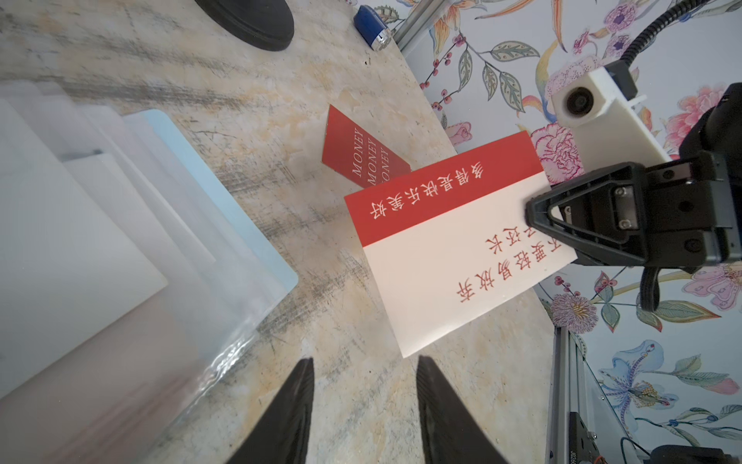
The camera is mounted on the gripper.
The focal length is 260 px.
Compute the displacement from the fingertips to the red-and-white card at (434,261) in the end-effector frame. Reply in plain English. 3.8 centimetres to the right, 0.3 centimetres up and 6.3 centimetres forward in the gripper frame.
Which direction along each gripper axis, and how far, to get the fingertips on the album? Answer in a sentence. It needs 9.5 centimetres to the left, 1.7 centimetres up and 10.3 centimetres forward.
